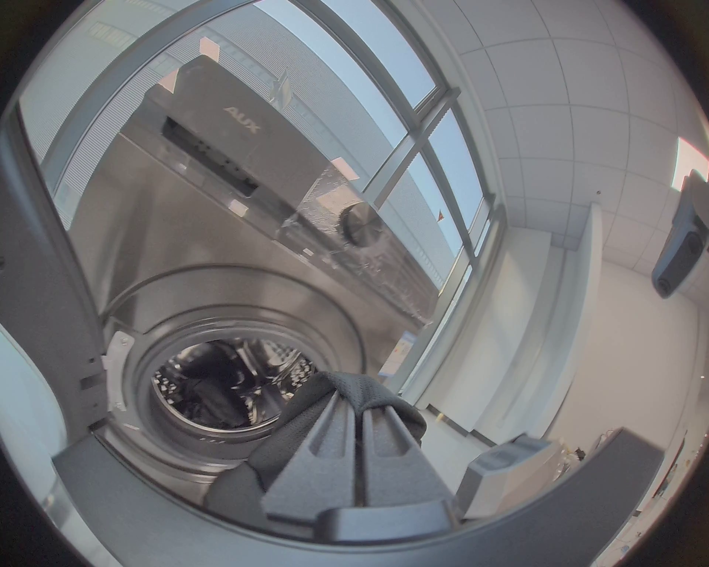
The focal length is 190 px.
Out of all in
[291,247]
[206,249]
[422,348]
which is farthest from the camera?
[422,348]

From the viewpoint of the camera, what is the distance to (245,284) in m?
0.200

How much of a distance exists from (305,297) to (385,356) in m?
0.225

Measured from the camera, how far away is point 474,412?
166.9cm

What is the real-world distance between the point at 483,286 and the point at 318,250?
8.350 ft

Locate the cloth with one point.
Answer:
(369,387)

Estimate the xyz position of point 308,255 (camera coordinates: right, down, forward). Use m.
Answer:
(-0.055, -0.033, 0.224)

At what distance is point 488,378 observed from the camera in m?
1.759

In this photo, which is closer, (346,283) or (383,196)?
(346,283)

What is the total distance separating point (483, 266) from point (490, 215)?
0.781m

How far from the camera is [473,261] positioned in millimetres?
2157

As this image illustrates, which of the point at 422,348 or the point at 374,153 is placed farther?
the point at 422,348

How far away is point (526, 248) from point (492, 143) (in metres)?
1.484

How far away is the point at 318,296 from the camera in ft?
0.841

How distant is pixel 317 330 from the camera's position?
27.8 cm

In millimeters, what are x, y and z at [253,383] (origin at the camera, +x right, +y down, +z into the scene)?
(-324, 324, 527)

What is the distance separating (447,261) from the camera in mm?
1993

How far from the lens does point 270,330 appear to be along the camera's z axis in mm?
228
